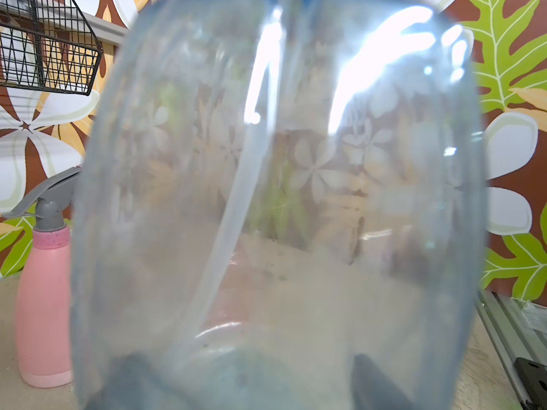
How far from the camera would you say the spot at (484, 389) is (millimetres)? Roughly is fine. 354
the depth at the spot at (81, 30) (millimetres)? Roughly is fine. 459
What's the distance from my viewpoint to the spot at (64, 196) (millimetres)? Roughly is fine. 252
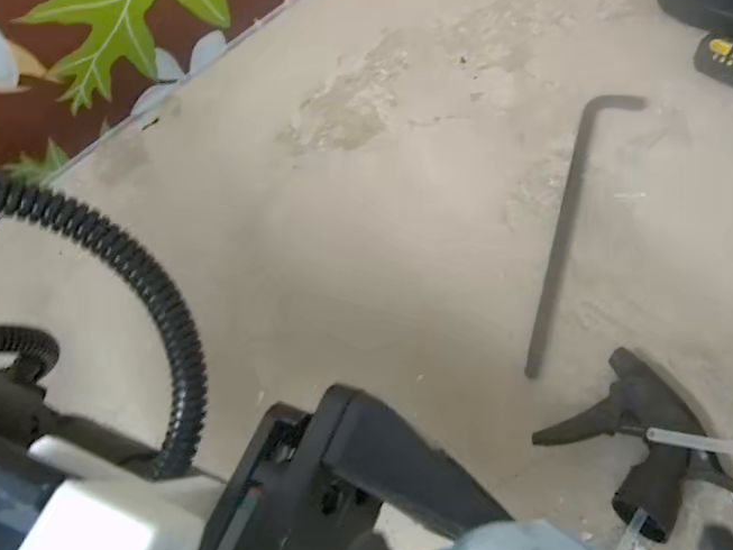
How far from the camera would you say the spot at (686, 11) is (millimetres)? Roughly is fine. 498
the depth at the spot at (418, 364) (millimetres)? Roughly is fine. 486
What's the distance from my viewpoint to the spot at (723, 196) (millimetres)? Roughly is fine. 452
